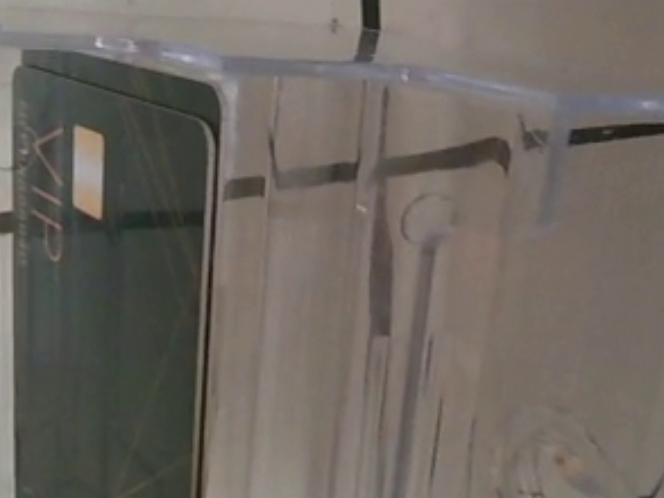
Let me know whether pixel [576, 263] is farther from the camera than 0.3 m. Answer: no
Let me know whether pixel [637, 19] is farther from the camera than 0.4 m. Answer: no
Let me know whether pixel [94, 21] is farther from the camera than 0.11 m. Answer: yes
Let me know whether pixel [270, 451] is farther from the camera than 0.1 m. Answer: yes
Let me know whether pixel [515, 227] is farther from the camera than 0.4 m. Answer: no
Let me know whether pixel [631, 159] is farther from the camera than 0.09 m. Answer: yes
